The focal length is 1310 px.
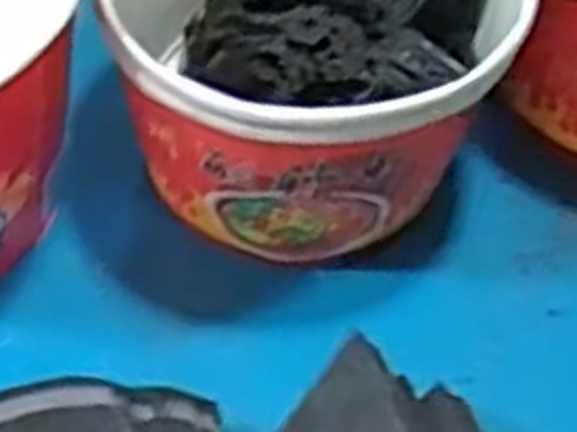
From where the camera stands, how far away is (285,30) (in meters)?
0.373

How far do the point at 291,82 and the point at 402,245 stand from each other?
0.069m

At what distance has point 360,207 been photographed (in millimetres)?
380

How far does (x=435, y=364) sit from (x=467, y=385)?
0.011 metres

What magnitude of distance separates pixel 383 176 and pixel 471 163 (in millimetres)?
73

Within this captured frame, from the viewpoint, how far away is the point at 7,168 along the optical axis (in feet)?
1.155

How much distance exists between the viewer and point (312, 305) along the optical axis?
0.397 m

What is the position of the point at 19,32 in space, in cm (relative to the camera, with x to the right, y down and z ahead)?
(-6.6, -4.5, 31.7)

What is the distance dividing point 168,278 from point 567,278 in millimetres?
123

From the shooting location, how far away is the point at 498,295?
1.332ft

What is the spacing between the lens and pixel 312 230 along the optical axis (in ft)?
1.259

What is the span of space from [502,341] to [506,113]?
8.4 cm

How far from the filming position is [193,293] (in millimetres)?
401

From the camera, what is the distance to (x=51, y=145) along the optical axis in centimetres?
36.9

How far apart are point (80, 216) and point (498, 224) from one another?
0.435ft

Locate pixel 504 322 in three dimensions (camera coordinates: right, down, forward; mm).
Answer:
(65, 32, 401)

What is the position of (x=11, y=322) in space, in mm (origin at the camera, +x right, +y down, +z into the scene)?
(-84, 32, 393)

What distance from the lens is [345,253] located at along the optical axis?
0.396 m
